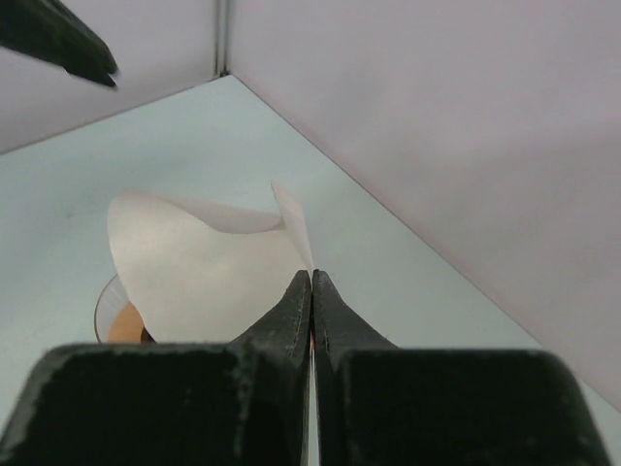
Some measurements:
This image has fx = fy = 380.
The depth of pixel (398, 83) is 62 centimetres.
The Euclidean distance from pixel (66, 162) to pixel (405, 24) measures 60 centimetres.
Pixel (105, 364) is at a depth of 3 centimetres.
